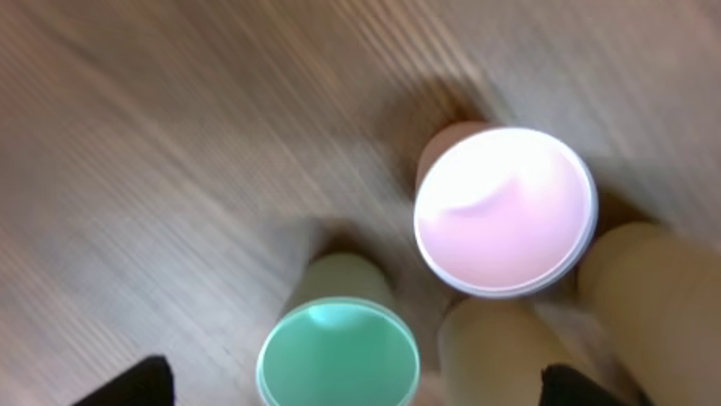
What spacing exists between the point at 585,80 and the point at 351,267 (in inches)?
6.66

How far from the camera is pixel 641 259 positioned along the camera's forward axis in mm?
267

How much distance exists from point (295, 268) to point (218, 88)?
117 millimetres

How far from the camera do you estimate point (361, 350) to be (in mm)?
297

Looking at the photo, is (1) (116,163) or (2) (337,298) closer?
(2) (337,298)

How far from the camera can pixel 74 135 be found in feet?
0.967

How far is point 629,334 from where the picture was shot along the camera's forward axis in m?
0.249

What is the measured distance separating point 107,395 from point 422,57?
0.244m

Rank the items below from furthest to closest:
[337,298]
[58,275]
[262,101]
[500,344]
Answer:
1. [58,275]
2. [262,101]
3. [500,344]
4. [337,298]

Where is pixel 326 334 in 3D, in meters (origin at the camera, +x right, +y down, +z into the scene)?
(-0.021, 0.080, 0.312)

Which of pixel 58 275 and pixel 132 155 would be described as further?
pixel 58 275

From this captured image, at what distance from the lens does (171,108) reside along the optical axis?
29.0 cm

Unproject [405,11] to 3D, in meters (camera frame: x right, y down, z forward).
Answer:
(0.024, -0.103, 0.274)

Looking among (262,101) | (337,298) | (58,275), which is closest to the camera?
(337,298)

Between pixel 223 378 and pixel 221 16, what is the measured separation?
23.0 cm

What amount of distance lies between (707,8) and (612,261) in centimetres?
14.7

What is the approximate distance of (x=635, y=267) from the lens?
26.7 cm

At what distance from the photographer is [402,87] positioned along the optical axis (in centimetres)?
28.6

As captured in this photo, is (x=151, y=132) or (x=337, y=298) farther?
(x=151, y=132)

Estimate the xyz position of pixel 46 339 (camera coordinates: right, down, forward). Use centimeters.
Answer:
(-20.8, 9.0, 33.4)

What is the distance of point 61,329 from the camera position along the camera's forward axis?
0.332 m

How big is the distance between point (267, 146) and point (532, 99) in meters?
0.154

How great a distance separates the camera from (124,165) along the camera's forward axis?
0.983 feet
